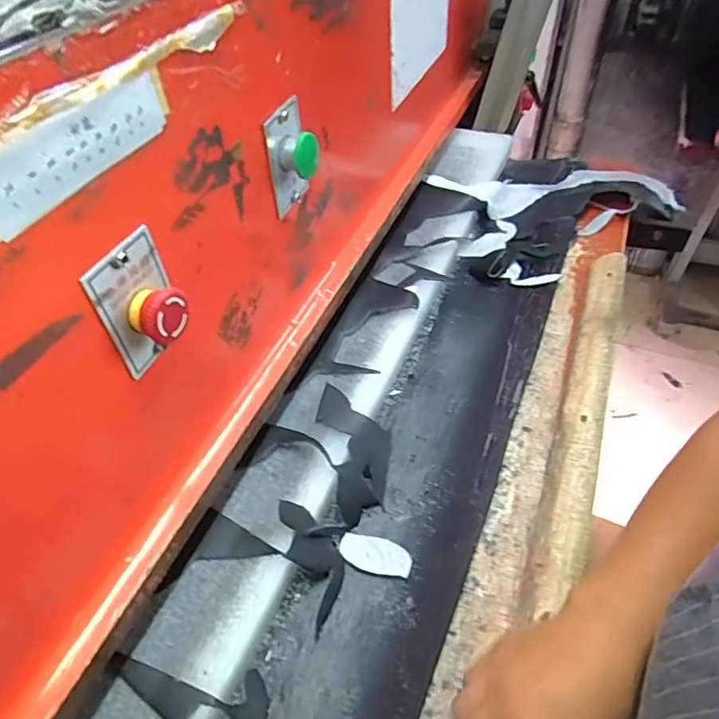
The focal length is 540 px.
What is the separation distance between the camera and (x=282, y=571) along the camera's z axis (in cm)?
46.4

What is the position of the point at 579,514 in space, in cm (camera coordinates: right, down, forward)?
(18.7, 13.2, 46.3)

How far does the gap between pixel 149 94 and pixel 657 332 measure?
1982 mm

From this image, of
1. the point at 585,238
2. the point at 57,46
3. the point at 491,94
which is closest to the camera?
the point at 57,46

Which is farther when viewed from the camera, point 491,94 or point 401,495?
point 491,94

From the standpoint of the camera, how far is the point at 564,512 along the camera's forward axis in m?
0.47

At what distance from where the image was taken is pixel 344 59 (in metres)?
0.73

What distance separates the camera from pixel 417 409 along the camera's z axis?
616mm

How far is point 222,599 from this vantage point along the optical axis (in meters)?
0.45

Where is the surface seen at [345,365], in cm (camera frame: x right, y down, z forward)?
(-1.6, 0.7, 61.9)

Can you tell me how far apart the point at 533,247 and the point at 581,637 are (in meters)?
0.55

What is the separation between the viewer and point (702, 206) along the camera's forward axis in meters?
1.77

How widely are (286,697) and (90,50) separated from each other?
0.46 m

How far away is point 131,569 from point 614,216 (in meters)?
0.75

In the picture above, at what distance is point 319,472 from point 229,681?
0.617 ft

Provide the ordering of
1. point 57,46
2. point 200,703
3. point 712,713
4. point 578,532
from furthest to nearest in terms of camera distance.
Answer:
point 578,532
point 200,703
point 57,46
point 712,713

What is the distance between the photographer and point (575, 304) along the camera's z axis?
2.279 ft

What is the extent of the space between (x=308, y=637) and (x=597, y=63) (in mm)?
1962

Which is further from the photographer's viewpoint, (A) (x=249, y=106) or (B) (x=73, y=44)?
(A) (x=249, y=106)

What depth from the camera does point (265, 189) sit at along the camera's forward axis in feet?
1.57

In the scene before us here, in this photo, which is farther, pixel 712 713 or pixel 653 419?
pixel 653 419

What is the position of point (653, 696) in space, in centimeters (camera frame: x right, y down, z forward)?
(14.5, 16.6, 26.9)

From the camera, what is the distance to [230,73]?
38.8 centimetres
